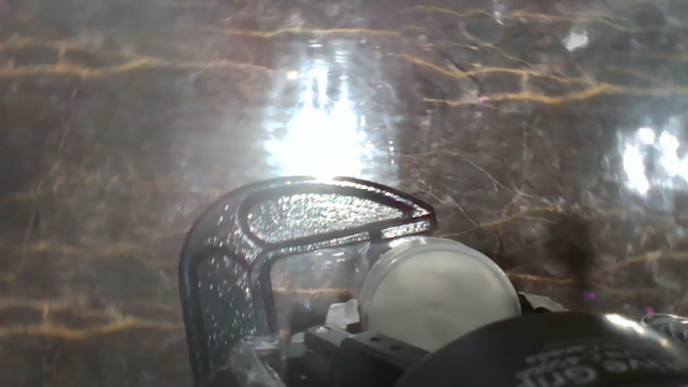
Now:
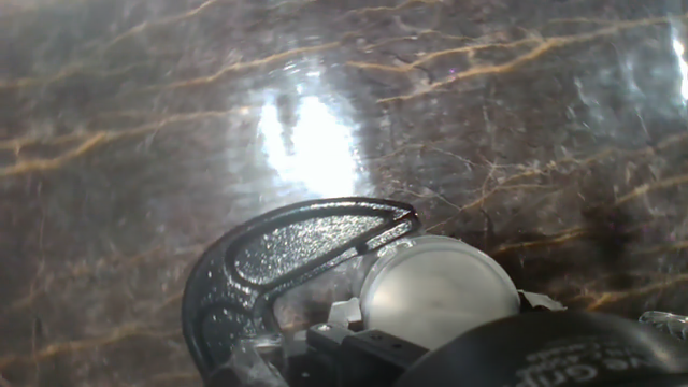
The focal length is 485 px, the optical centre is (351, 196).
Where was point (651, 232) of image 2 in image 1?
[652, 300]
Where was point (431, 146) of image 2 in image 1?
[465, 157]
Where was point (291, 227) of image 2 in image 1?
[311, 196]
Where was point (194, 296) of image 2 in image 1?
[197, 237]
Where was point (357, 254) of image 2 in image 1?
[369, 239]
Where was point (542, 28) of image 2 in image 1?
[597, 72]
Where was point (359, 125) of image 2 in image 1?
[400, 117]
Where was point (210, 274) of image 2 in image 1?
[221, 219]
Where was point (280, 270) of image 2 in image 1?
[289, 234]
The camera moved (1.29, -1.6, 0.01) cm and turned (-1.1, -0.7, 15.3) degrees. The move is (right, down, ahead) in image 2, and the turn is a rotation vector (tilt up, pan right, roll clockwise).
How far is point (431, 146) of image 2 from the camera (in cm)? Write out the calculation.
Same point in image 1: (465, 157)
Lens distortion: small
Without the rotation = (465, 157) rotated by (1.1, 0.7, -15.3) degrees = (456, 118)
Shift in y = 118 - 146 = -28 px
Pixels from centre = 118 - 196 = -78 px
Depth = (focal length * move down - pixels from centre * move ahead) / shift = (485 * (-1.6) - (-78) * 0.01) / (-28) = (-776 - (-0.78)) / (-28) = -775.22 / (-28) = 27.7 cm
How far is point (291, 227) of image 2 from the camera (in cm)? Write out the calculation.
Same point in image 1: (311, 196)
Lens distortion: small
Without the rotation = (311, 196) rotated by (1.1, 0.7, -15.3) degrees = (317, 197)
Shift in y = 197 - 227 = -30 px
Pixels from centre = 197 - 196 = 1 px
Depth = (focal length * move down - pixels from centre * move ahead) / shift = (485 * (-1.6) - 1 * 0.01) / (-30) = (-776 - 0.01) / (-30) = -776.01 / (-30) = 25.9 cm
